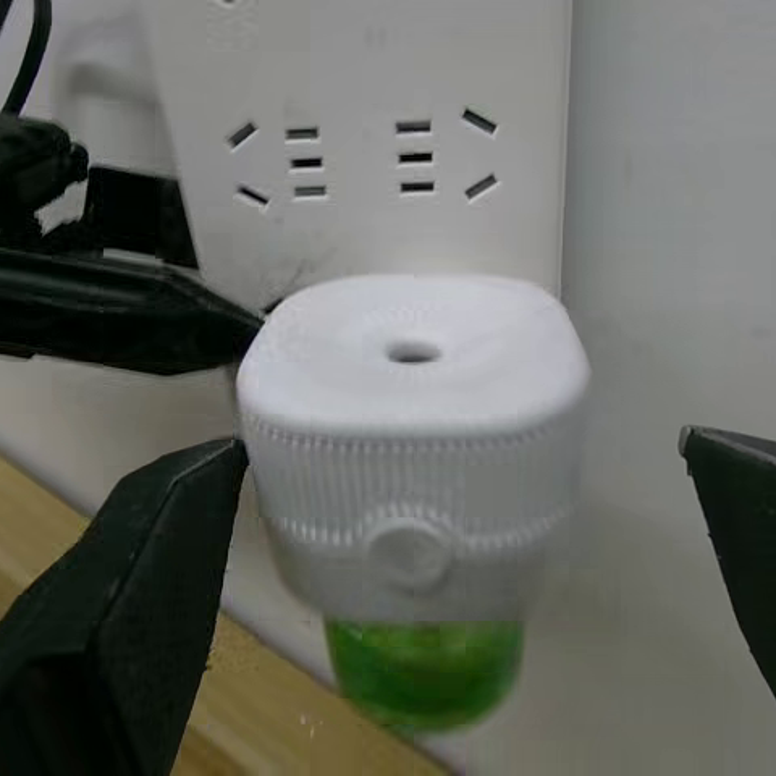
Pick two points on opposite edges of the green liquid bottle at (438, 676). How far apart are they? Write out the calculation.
True span ≈ 3.1 cm
Endpoints: (336, 676), (514, 677)
Span in the image = √((514 − 336)² + (677 − 676)²) = 178 px
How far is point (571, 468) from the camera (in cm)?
9.1
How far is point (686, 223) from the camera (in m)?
0.144
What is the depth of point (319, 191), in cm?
13.0
